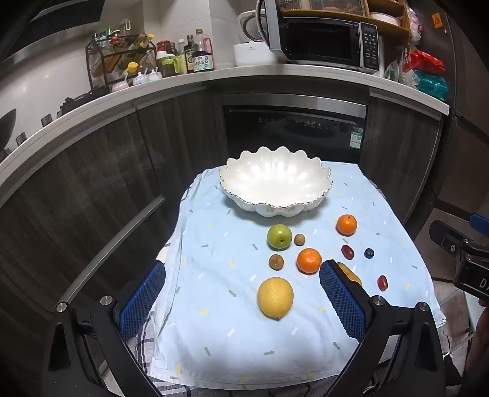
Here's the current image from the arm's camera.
how wide the green apple is? (in centimeters) -> Roughly 4.8 centimetres.
Could you estimate how far the green apple is from the camera? (in centimeters) -> Roughly 33.8 centimetres.
The green apple at (279, 236) to the round yellow citrus fruit at (275, 293), how far? (in centimeters) -> Roughly 12.2 centimetres.
Between the white scalloped ceramic bowl and the round yellow citrus fruit at (275, 293), which is nearer the lens? -> The round yellow citrus fruit.
